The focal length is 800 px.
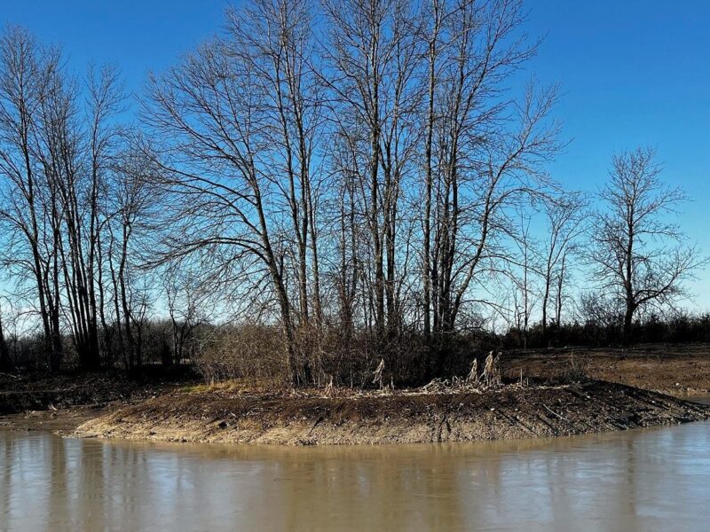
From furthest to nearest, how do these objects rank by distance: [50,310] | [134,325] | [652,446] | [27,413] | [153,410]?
[134,325]
[50,310]
[27,413]
[153,410]
[652,446]

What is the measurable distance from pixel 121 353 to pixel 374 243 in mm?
23173

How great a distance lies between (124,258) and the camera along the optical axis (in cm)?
3033

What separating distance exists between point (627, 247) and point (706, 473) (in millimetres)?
28401

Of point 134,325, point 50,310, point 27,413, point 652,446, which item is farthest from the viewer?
point 134,325

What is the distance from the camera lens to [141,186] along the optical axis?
19.2 meters

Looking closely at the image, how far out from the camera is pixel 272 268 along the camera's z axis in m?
18.5

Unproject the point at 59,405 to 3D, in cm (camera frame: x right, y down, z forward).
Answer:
(-907, 430, 2462)

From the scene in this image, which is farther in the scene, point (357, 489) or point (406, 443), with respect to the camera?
point (406, 443)

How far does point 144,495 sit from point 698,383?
2177 centimetres

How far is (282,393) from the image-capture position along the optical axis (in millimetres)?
16492

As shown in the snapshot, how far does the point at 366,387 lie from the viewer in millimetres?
16529

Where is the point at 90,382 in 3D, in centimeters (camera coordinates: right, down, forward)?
(-923, 407, 2790)

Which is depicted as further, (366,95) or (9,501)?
(366,95)

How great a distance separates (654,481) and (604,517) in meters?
2.19

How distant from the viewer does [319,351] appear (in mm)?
16622

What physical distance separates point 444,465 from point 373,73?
407 inches

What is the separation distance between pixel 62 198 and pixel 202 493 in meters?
22.7

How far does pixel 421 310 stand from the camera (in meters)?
17.6

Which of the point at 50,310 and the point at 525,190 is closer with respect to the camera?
the point at 525,190

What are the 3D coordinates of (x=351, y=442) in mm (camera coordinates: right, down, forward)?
(-67, 3068, 13870)

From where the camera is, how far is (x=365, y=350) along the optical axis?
1661cm

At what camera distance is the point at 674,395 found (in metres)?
25.6
